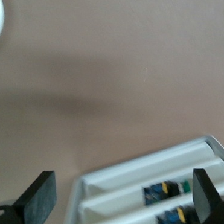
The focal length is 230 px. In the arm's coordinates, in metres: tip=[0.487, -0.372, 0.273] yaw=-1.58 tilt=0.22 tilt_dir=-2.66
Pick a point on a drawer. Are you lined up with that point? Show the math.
Drawer: at (138, 170)
Where the gripper would land: (118, 79)
Error right in the image ≈ 0.032 m
Error up in the image ≈ -0.179 m
Image right, in the arm's axes = (cos(yaw), sin(yaw)) = (cos(-1.58), sin(-1.58)) = (-0.009, -1.000)
Image up, in the arm's axes = (-sin(yaw), cos(yaw)) = (1.000, -0.009)
Move = error right · image right + error up · image up = 0.032 · (-0.009, -1.000) + (-0.179) · (1.000, -0.009) = (-0.179, -0.030) m
Goal = tip + move = (0.487, -0.372) + (-0.179, -0.030) = (0.308, -0.402) m
Distance to move = √((-0.179)² + (-0.030)²) = 0.181 m
Lined up (within 0.02 m)? 0.181 ≥ 0.02, so no
